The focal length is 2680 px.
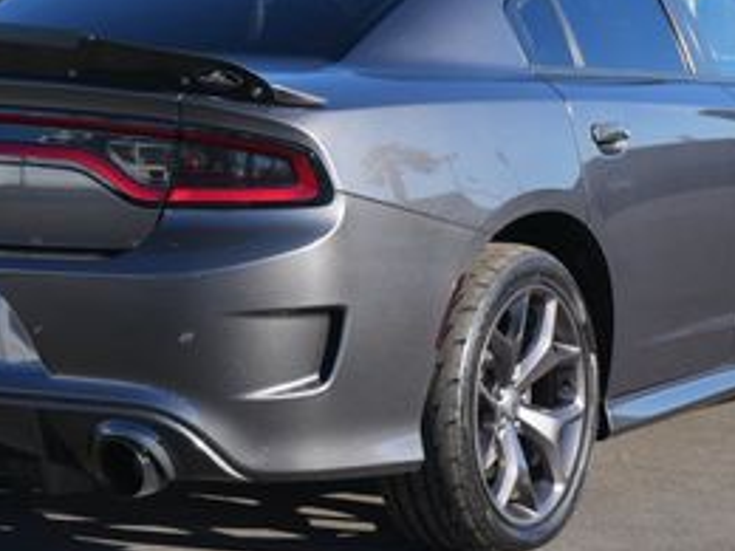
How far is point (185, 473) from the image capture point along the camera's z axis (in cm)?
554

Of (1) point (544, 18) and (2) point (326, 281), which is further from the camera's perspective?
(1) point (544, 18)

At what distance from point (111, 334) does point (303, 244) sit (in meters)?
0.44

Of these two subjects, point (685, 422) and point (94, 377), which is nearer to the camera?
point (94, 377)

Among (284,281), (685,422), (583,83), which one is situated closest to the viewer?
(284,281)

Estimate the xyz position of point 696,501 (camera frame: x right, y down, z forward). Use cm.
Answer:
(83, 57, 682)

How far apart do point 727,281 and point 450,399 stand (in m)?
1.39

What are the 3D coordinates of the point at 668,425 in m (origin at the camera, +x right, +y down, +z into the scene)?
(0.89, 0.44, 7.92)

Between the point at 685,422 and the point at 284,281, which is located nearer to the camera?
the point at 284,281

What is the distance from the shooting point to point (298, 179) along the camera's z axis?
5.54 m

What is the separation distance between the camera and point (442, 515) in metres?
5.98

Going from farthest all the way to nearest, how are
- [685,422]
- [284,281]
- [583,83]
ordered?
[685,422]
[583,83]
[284,281]

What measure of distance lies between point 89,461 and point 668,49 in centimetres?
223

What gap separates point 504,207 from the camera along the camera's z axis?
6.02 m

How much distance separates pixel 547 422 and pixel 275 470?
91cm

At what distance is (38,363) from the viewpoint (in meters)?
5.58

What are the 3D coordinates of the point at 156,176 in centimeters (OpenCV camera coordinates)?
(-44, -21, 553)

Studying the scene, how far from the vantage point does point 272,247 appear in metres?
5.48

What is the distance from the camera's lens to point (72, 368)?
18.2 feet

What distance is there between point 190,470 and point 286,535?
88 centimetres

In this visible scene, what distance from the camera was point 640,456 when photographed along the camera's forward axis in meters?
7.43

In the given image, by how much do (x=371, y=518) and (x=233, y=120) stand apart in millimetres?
1444

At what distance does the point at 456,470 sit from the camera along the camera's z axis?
19.4 feet
